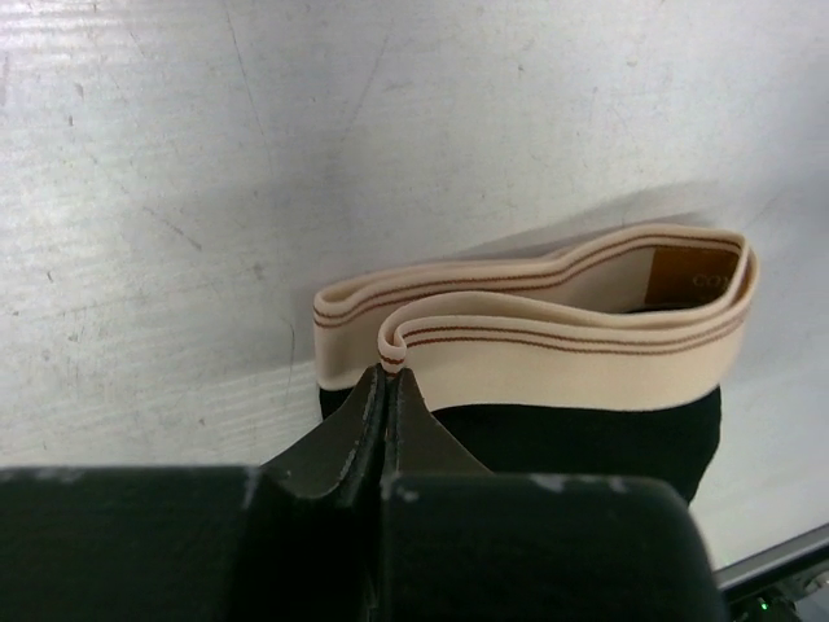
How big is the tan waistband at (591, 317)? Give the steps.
Physical size ≈ 12.4 cm
Endpoints: (315, 317), (745, 317)
Size in pixels = 745 - 315 = 430 px
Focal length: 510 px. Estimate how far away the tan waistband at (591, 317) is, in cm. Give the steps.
Depth = focal length × physical size / size in pixels = 510 × 12.4 / 430 = 14.7 cm
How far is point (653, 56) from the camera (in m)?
0.141
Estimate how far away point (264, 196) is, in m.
0.126
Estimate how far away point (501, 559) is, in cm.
3.0
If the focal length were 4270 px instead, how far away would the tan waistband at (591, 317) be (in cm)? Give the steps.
Depth = focal length × physical size / size in pixels = 4270 × 12.4 / 430 = 123.1 cm
